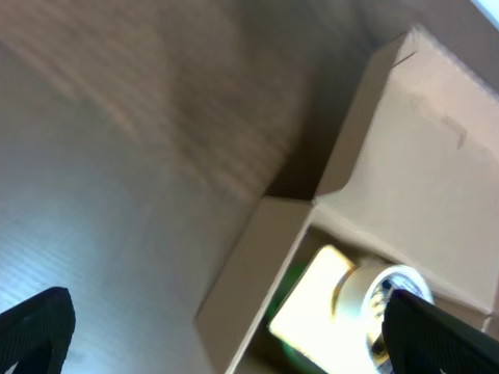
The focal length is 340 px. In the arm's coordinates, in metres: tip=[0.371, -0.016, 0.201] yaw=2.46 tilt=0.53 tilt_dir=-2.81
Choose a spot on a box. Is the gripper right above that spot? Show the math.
Box: pixel (435, 198)
Spot straight below the gripper: (154, 222)
Offset right in the picture ≈ 0.205 m
Offset up in the picture ≈ 0.025 m
Picture right, in the arm's axes = (cos(yaw), sin(yaw)) = (cos(2.46), sin(2.46)) = (-0.777, 0.630)
Picture up, in the arm's axes = (-sin(yaw), cos(yaw)) = (-0.630, -0.777)
Move = offset right × picture right + offset up × picture up = 0.205 × (-0.777, 0.630) + 0.025 × (-0.630, -0.777) = (-0.175, 0.110) m
Target = tip + move = (0.371, -0.016) + (-0.175, 0.110) = (0.196, 0.094) m
Distance to move = √((-0.175)² + 0.110²) = 0.207 m
Lined up (within 0.02 m)? 0.207 ≥ 0.02, so no
